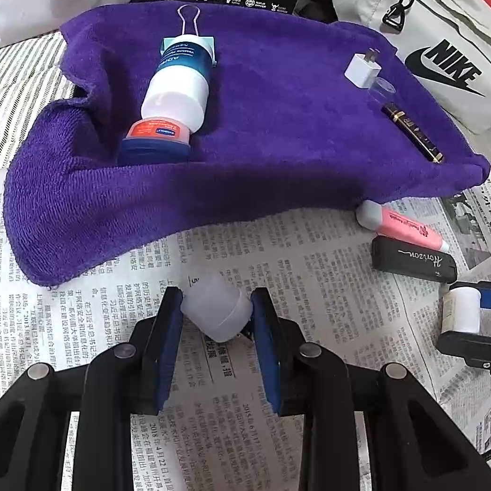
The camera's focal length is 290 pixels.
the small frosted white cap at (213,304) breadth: 2.7 cm
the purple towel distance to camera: 18.6 cm
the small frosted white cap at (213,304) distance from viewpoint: 10.8 cm
